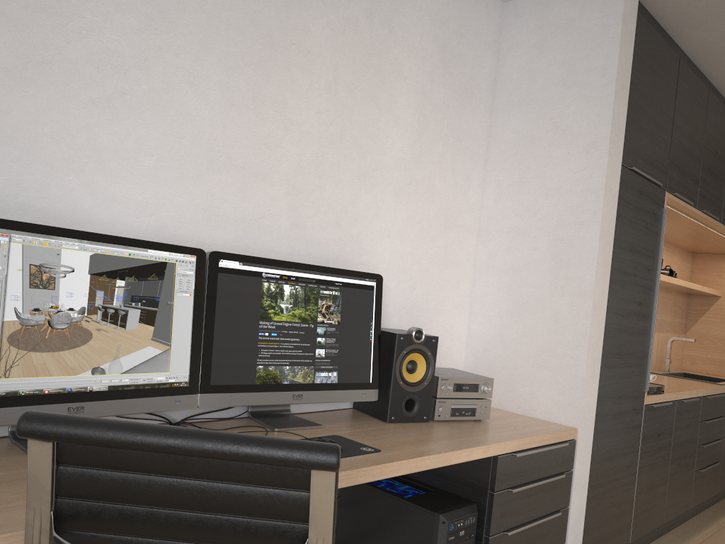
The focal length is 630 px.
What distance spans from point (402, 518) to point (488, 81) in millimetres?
2025

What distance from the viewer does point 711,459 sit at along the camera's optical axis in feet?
13.5

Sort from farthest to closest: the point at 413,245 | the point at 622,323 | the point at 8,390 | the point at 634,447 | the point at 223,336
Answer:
the point at 634,447
the point at 622,323
the point at 413,245
the point at 223,336
the point at 8,390

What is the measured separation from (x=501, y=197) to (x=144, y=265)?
1.83 metres

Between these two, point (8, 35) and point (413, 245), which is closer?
point (8, 35)

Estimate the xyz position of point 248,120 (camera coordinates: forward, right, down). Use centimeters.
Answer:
(204, -37, -49)

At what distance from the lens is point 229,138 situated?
6.56 ft

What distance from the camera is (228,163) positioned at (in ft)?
6.56

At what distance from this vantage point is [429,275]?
9.16ft

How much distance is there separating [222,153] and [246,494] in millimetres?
1279

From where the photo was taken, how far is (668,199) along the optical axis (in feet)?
10.8

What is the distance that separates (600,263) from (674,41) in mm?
1462

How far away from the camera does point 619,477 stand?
9.79 feet

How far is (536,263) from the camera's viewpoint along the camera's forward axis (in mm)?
2824

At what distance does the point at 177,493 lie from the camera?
952mm

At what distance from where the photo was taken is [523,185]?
291 cm

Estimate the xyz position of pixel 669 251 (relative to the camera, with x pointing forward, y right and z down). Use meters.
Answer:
(5.04, 2.46, -0.17)

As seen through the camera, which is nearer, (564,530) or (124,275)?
(124,275)

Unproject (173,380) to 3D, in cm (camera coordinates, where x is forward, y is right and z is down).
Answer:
(175, -53, 30)

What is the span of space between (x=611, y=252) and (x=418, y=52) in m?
1.20

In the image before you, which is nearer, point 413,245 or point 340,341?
point 340,341

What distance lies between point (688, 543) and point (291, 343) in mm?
2901

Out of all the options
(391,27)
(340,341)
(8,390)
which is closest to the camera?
(8,390)
